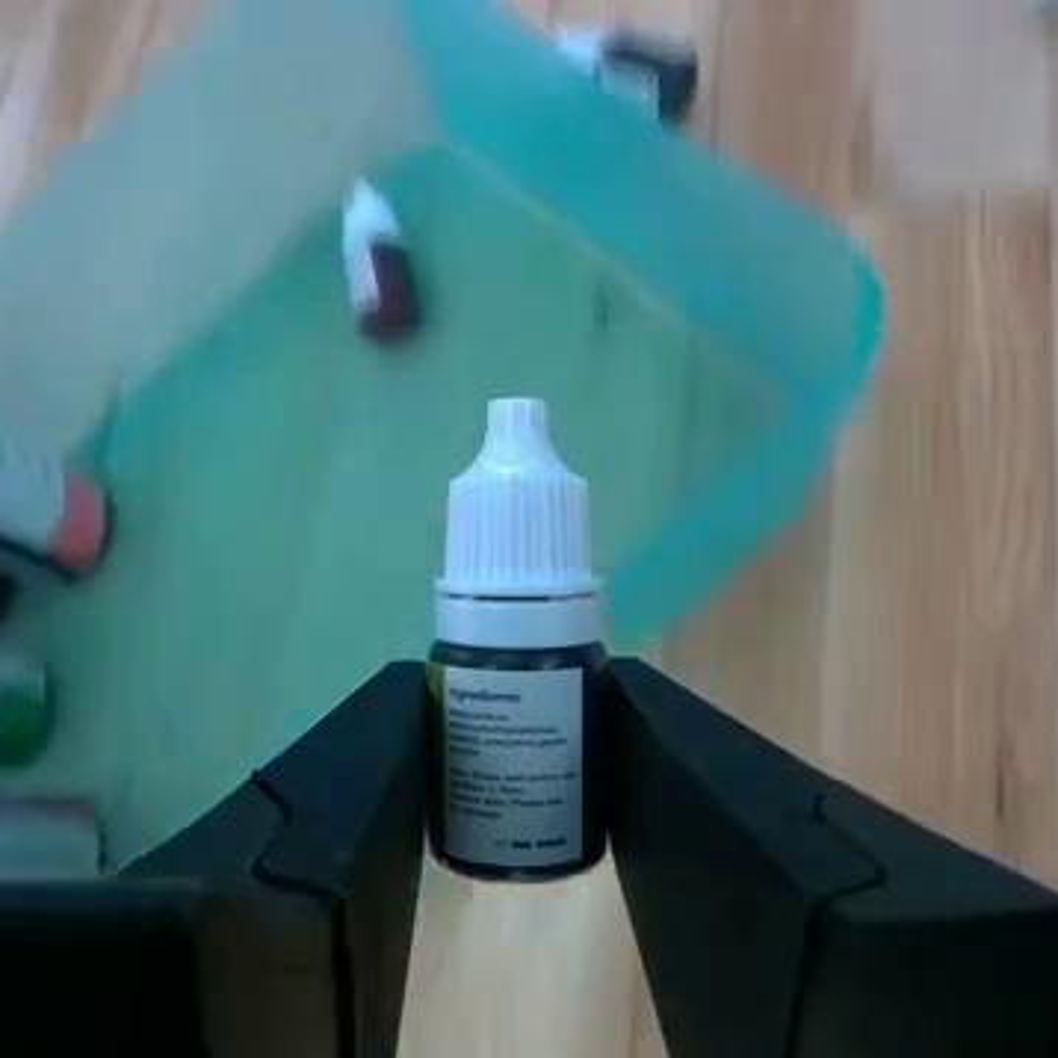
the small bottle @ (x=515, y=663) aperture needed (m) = 0.016
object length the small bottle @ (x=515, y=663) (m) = 0.047
